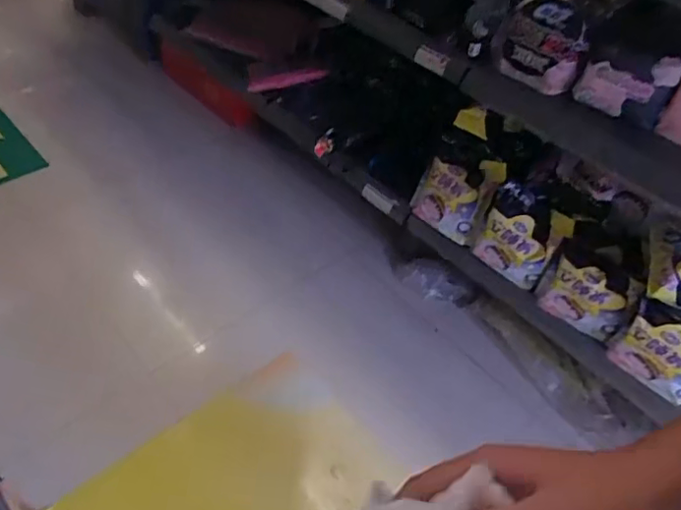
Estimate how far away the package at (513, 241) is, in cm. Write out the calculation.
Edges: (539, 194), (499, 274)
Physical size ≈ 18.8 cm
Size in the image = √((539 − 499)² + (274 − 194)²) = 89 px
Focal length ≈ 590 px
Depth = focal length × physical size / size in the image = 590 × 18.8 / 89 = 124.6 cm
